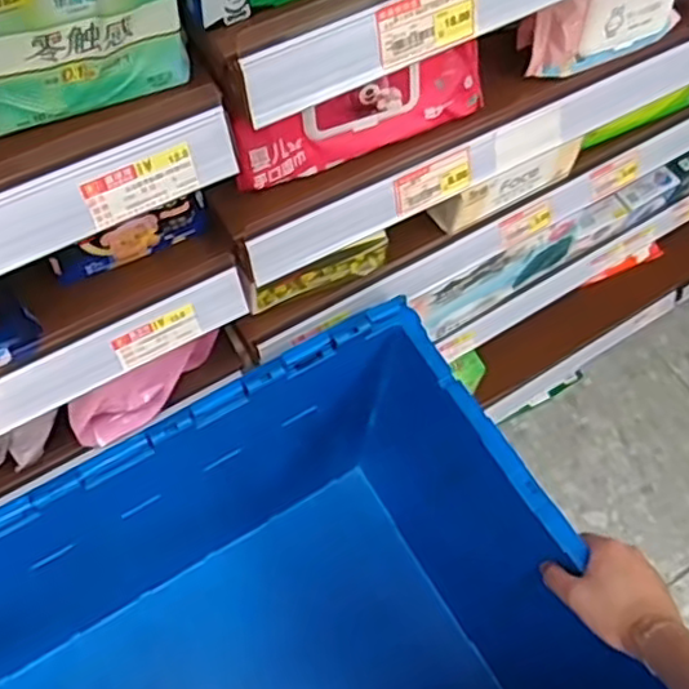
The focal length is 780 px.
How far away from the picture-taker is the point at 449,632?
941 millimetres

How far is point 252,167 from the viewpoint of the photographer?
0.554 m

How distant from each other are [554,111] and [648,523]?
3.479 ft

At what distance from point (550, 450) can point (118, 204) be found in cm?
125.3

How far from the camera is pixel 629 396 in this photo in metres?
1.608

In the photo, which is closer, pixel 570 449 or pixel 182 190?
pixel 182 190

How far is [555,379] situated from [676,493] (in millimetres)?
303

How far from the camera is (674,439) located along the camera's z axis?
1.574 m

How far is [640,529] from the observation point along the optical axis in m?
1.487

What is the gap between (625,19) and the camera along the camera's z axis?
2.087ft

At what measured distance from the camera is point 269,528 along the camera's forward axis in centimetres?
97.7

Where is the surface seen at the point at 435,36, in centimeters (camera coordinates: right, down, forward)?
(5.6, -19.0, 46.7)

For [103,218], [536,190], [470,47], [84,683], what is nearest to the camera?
[103,218]

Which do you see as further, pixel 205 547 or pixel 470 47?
pixel 205 547

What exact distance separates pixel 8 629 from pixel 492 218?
686 millimetres

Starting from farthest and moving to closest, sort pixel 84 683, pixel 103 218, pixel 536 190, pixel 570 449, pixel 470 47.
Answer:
pixel 570 449 > pixel 84 683 > pixel 536 190 > pixel 470 47 > pixel 103 218

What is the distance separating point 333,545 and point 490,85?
0.583m

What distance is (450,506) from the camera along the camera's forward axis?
98.6 centimetres

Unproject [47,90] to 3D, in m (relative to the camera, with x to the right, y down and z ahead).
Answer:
(-0.153, -0.131, 0.388)

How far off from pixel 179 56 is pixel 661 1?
0.453 metres

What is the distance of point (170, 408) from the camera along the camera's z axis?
0.714 metres

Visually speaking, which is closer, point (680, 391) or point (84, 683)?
point (84, 683)

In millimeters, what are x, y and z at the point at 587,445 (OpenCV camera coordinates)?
(471, 193, 1545)
